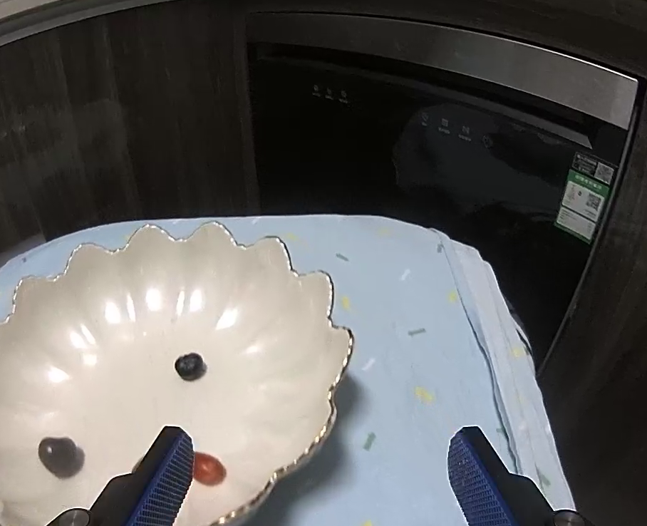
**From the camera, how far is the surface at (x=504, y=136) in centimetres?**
About 41.3 centimetres.

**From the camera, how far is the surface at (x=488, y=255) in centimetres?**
About 49.2 centimetres.

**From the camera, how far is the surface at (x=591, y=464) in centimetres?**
About 45.7 centimetres.

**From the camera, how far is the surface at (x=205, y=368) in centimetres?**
About 31.3 centimetres.

